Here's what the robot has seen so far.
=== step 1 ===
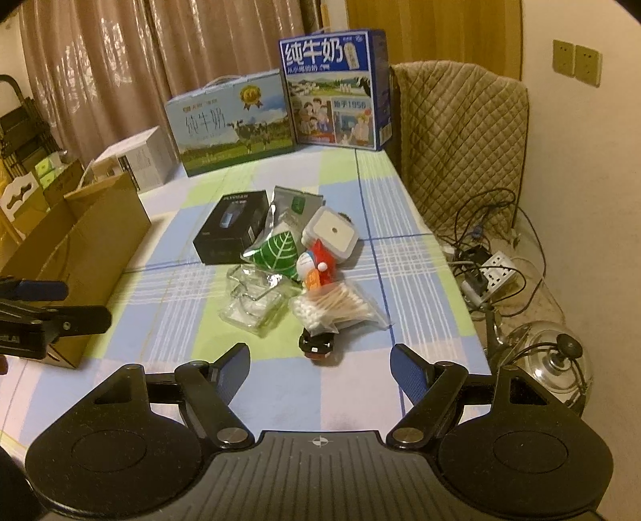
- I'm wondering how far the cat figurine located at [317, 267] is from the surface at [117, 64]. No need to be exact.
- 177 cm
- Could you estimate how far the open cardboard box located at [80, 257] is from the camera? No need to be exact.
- 34 cm
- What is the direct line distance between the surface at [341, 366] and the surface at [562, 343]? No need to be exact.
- 37 cm
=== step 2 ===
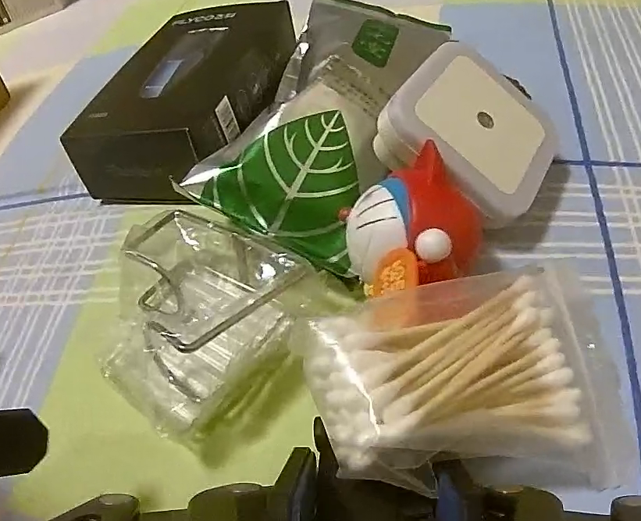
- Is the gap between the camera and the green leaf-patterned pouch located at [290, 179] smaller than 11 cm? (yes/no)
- No
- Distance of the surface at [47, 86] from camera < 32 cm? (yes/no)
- No
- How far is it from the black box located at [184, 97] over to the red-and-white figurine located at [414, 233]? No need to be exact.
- 14 cm
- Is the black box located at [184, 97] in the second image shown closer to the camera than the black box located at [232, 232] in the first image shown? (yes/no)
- Yes
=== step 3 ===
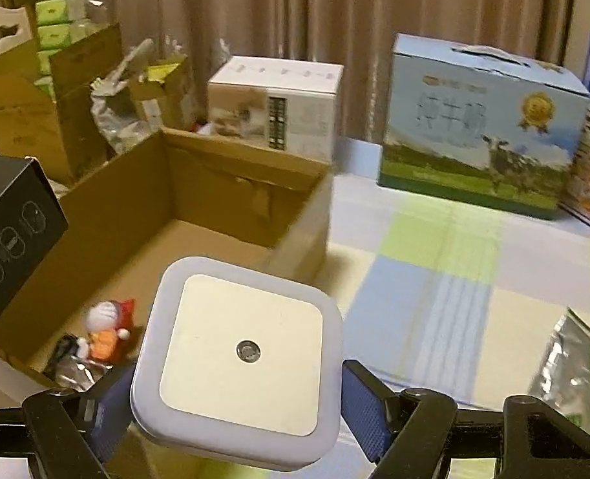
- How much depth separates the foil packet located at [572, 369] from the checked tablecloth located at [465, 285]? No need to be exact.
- 14 cm
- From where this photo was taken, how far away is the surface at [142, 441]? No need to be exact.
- 23 cm
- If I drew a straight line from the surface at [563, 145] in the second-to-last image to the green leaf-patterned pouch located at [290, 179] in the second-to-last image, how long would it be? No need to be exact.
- 13 cm
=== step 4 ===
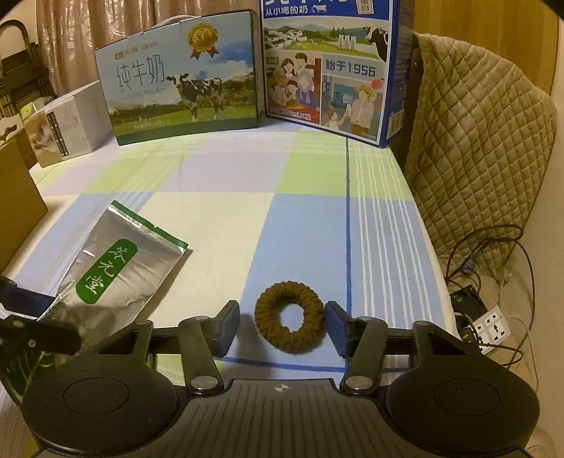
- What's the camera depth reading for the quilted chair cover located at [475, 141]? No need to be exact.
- 37 cm
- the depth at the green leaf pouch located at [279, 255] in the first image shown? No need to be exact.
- 37 cm
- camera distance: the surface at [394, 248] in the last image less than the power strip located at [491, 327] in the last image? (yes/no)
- Yes
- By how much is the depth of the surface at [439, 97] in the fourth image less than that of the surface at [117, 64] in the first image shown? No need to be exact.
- 71 cm
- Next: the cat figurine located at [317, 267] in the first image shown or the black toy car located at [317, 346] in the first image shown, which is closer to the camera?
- The black toy car
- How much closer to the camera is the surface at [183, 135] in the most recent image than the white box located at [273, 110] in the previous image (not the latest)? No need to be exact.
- 25 cm
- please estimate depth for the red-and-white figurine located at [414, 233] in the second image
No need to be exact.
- 18 cm
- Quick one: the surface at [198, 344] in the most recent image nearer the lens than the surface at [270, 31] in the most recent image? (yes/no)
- Yes
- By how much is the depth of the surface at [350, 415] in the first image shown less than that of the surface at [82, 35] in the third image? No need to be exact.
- 105 cm
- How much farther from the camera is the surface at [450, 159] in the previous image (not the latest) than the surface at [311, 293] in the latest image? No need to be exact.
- 47 cm
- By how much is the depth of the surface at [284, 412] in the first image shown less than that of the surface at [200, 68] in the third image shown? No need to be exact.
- 146 cm
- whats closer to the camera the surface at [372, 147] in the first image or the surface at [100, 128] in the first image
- The surface at [372, 147] in the first image
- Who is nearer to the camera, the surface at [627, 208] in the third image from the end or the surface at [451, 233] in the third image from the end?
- The surface at [451, 233] in the third image from the end
